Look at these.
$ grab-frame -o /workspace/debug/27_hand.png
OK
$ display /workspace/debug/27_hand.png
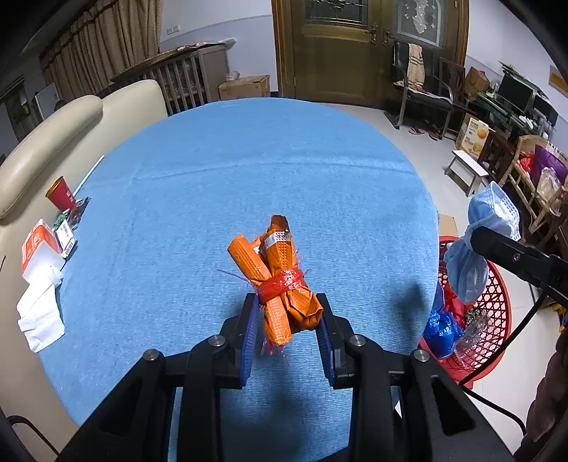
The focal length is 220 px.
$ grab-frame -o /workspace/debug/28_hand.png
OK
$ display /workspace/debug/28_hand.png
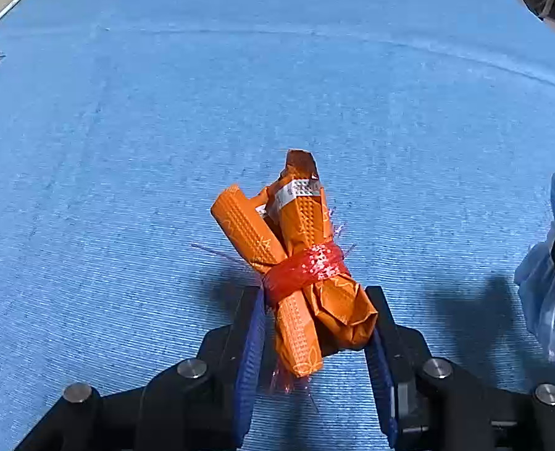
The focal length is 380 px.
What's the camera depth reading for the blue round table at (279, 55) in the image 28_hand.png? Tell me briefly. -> The depth is 292 mm.
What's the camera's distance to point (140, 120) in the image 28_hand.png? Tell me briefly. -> 258 mm or so.
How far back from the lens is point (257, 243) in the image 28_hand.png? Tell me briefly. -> 127 mm.
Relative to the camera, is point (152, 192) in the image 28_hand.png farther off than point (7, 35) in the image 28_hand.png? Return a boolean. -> False
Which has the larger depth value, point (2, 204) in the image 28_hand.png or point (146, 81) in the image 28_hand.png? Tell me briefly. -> Point (146, 81) in the image 28_hand.png, it's more distant.
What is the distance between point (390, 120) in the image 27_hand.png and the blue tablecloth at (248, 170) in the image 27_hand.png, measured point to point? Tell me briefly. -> ~2336 mm
